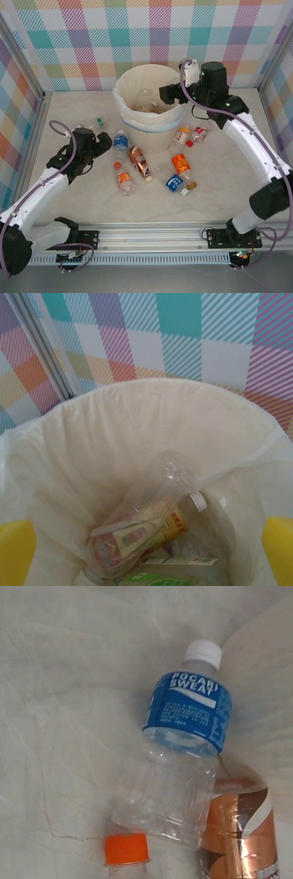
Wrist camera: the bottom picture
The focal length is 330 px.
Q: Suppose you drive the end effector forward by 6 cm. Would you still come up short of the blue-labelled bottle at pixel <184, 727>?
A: Yes
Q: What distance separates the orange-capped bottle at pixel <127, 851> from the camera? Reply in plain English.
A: The camera sees the orange-capped bottle at pixel <127, 851> at a depth of 21.6 cm.
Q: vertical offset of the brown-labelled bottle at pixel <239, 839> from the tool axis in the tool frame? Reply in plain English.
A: On the wrist cam picture, the brown-labelled bottle at pixel <239, 839> is away from where the fingers aim, vertically, by 12.5 cm down.
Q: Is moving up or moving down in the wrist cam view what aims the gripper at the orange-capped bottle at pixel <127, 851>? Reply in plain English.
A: As shown by the wrist cam, the gripper reaches the orange-capped bottle at pixel <127, 851> in aim by moving down.
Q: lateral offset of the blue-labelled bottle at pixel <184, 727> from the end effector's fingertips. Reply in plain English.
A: The sideways correction needed to align the end effector with the blue-labelled bottle at pixel <184, 727> is 2.6 cm right.
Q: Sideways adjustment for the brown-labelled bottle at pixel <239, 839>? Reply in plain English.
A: Lining my fingers up with the brown-labelled bottle at pixel <239, 839> takes a sideways move of 6.5 cm right.
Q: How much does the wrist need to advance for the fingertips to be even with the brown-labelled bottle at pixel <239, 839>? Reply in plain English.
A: The forward distance from the fingertips along the gripper's axis to the brown-labelled bottle at pixel <239, 839> is 9.0 cm.
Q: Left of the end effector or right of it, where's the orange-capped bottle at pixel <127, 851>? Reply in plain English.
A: The lateral correction needed for the orange-capped bottle at pixel <127, 851> is to the left.
